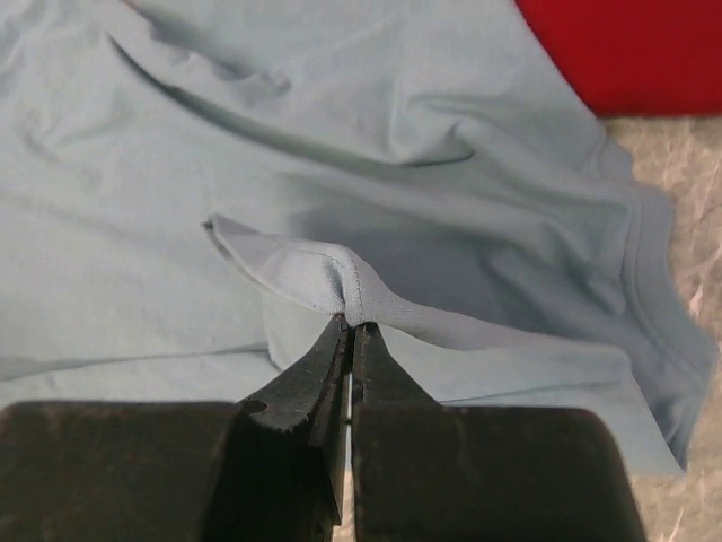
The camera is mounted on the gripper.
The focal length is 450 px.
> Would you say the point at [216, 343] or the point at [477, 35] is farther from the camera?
The point at [216, 343].
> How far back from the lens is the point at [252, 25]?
12.5 inches.
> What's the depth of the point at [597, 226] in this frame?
11.0 inches.
